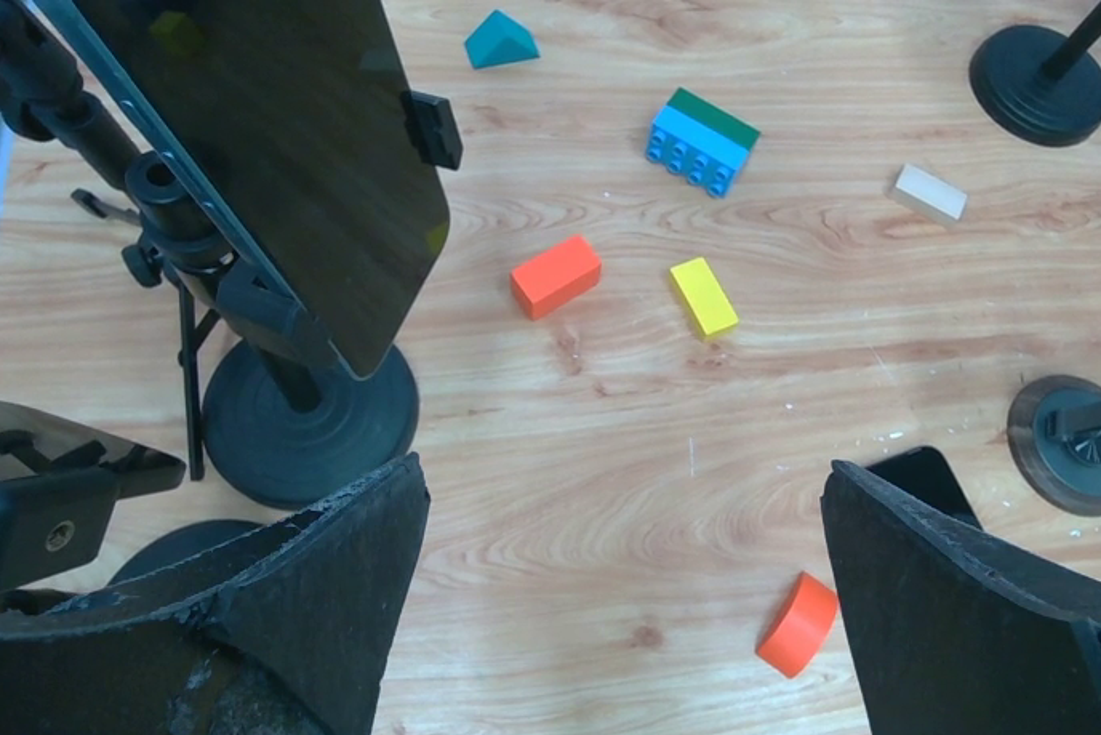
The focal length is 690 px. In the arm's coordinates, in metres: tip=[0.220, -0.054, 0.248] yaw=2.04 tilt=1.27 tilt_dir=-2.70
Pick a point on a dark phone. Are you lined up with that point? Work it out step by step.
Dark phone: pixel (916, 471)
Spot straight below the gripper: (572, 589)
Gap right in the image ≈ 0.203 m
Gap up in the image ≈ 0.072 m
Image right, in the arm's axes = (cos(yaw), sin(yaw)) = (cos(2.04), sin(2.04)) = (-0.452, 0.892)
Image up, in the arm's axes = (-sin(yaw), cos(yaw)) = (-0.892, -0.452)
Move = gap right · image right + gap up · image up = 0.203 · (-0.452, 0.892) + 0.072 · (-0.892, -0.452) = (-0.156, 0.149) m
New position = tip + move = (0.220, -0.054) + (-0.156, 0.149) = (0.064, 0.095) m
Length of the move = √((-0.156)² + 0.149²) = 0.216 m
Lined up (within 0.02 m)? 0.216 ≥ 0.02, so no
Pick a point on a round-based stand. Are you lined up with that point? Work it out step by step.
Round-based stand: pixel (285, 455)
Spot straight below the gripper: (572, 589)
Gap right in the image ≈ -0.152 m
Gap up in the image ≈ 0.060 m
Image right, in the arm's axes = (cos(yaw), sin(yaw)) = (cos(2.04), sin(2.04)) = (-0.452, 0.892)
Image up, in the arm's axes = (-sin(yaw), cos(yaw)) = (-0.892, -0.452)
Move = gap right · image right + gap up · image up = -0.152 · (-0.452, 0.892) + 0.060 · (-0.892, -0.452) = (0.015, -0.163) m
New position = tip + move = (0.220, -0.054) + (0.015, -0.163) = (0.235, -0.217) m
Length of the move = √(0.015² + (-0.163)²) = 0.164 m
Lined up (within 0.02 m)? 0.164 ≥ 0.02, so no
